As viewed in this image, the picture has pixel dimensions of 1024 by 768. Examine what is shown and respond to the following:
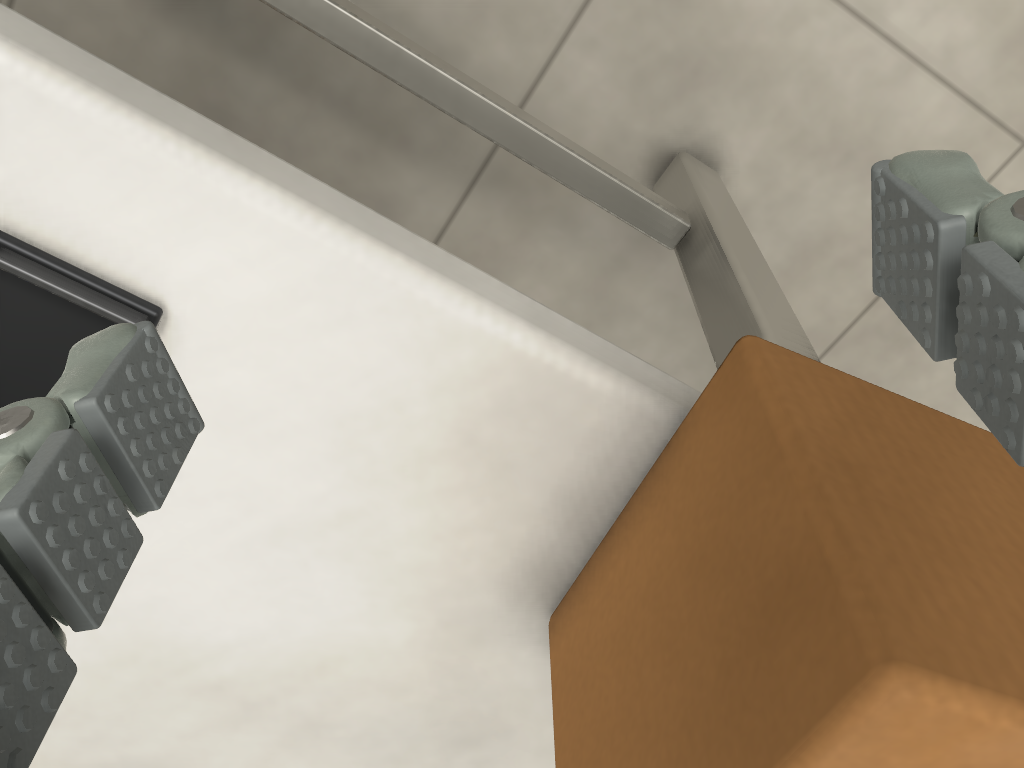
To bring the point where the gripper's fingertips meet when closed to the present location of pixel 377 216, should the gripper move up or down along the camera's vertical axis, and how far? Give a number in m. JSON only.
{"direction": "up", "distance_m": 0.074}

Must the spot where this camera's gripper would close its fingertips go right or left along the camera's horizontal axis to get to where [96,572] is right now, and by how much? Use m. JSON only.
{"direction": "left", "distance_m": 0.056}

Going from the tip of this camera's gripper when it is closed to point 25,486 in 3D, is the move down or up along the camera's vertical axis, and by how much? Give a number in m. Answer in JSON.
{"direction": "down", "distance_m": 0.026}

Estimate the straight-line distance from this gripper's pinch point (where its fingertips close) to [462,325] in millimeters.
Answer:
318

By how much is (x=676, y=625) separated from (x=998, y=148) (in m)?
1.072

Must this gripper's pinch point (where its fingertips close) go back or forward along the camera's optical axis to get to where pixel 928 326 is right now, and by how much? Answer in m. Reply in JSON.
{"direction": "back", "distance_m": 0.022}

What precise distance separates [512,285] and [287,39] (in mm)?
447

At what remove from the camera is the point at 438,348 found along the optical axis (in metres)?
0.473

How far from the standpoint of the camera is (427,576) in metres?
0.565

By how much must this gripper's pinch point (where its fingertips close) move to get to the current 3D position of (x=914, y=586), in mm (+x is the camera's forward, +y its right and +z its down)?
(181, 148, 87)

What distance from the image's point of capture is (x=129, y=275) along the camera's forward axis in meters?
0.449

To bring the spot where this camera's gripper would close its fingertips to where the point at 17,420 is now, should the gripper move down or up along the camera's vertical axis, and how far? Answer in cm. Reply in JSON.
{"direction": "down", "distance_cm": 1.9}

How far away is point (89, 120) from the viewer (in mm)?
406

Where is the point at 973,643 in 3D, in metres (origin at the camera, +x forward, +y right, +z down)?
(0.317, 0.162, 0.091)

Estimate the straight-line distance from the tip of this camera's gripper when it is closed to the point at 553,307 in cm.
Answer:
120.2

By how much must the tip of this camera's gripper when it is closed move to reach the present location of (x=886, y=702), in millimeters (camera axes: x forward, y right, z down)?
(141, 121, 116)

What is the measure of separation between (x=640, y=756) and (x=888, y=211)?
13.39 inches

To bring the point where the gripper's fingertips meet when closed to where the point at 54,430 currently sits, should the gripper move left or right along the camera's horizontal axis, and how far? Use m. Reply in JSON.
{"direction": "left", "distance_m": 0.064}

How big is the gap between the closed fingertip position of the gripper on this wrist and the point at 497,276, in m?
1.177

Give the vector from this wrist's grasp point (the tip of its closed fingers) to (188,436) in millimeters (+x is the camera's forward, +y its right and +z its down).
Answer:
(6, -55, 22)
